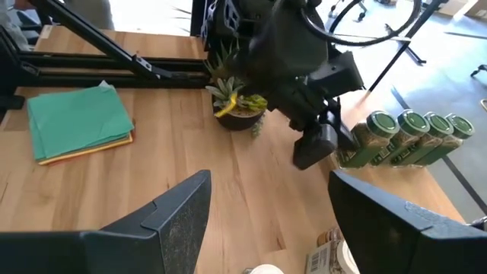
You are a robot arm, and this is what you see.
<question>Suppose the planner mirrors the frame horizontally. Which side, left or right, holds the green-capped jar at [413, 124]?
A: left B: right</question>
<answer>A</answer>
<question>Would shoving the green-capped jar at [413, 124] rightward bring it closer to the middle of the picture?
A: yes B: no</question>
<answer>B</answer>
